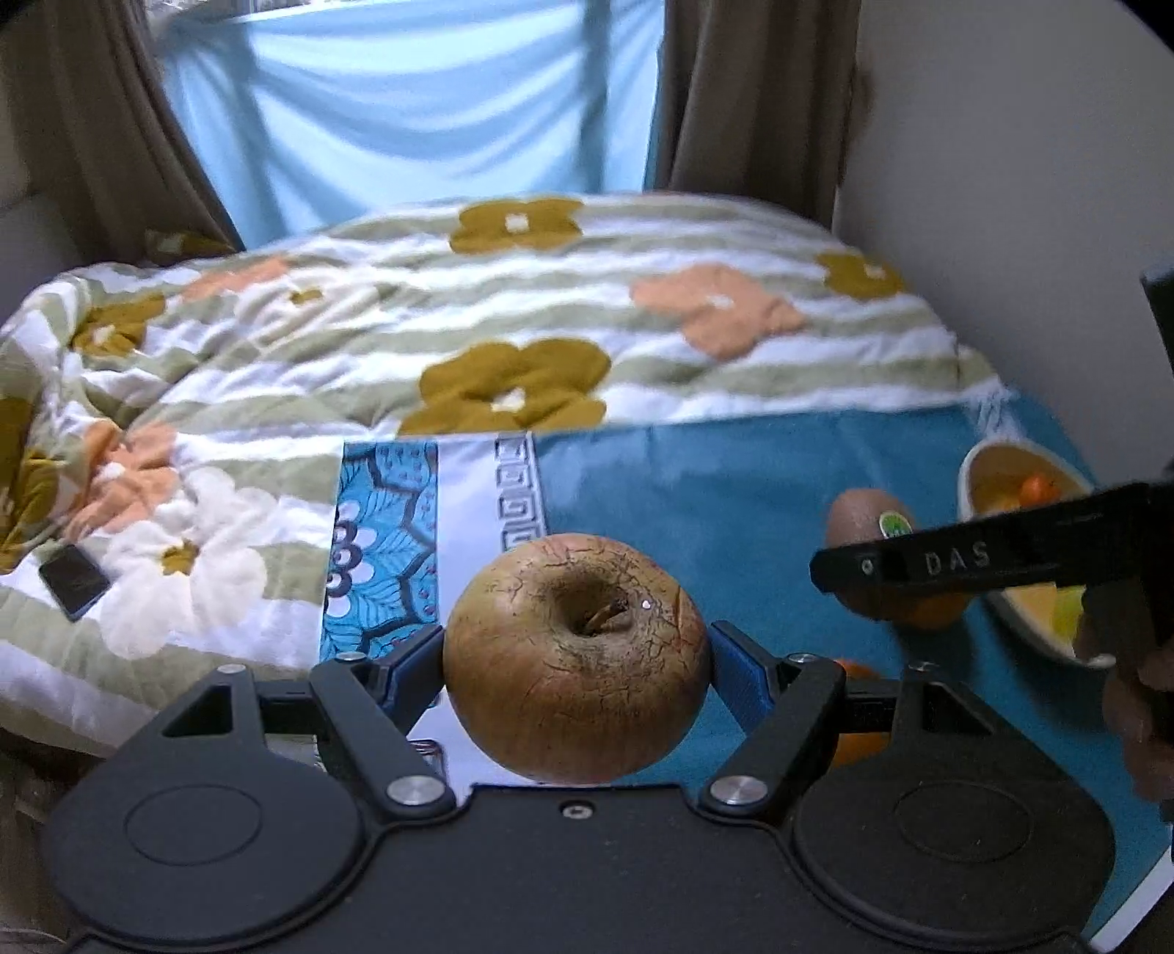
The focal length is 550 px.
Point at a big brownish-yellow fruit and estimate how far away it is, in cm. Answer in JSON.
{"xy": [577, 654], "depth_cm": 11.3}
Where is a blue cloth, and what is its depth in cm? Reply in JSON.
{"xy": [315, 117], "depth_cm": 106.3}
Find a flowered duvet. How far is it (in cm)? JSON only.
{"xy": [177, 412], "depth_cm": 70.3}
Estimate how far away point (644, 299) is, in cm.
86.2
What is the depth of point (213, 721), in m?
0.078
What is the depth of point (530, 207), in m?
1.079
